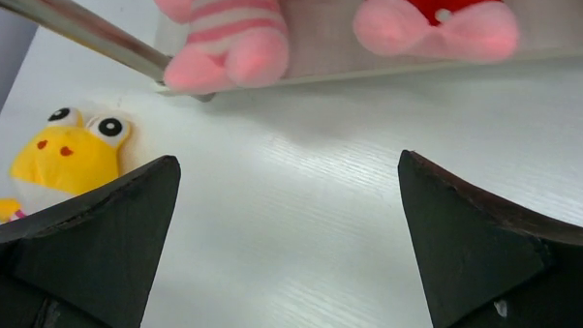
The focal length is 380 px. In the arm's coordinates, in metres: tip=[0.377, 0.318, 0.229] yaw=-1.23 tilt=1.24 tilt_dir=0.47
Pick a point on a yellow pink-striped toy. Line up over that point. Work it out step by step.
Yellow pink-striped toy: at (72, 155)
Spot straight below the gripper: (378, 209)
Gap right in the picture ~ -0.285 m
Gap up in the picture ~ 0.058 m
Picture right, in the arm's axes = (cos(yaw), sin(yaw)) = (cos(-1.23), sin(-1.23)) = (0.334, -0.942)
Picture up, in the arm's axes = (-sin(yaw), cos(yaw)) = (0.942, 0.334)
Move = gap right * picture right + gap up * picture up = -0.285 * (0.334, -0.942) + 0.058 * (0.942, 0.334) = (-0.041, 0.288) m
Goal = tip + move = (0.377, 0.318) + (-0.041, 0.288) = (0.336, 0.606) m
Length of the move = sqrt((-0.041)**2 + 0.288**2) = 0.291 m
Lined up to begin with (within 0.02 m)? 0.291 >= 0.02, so no
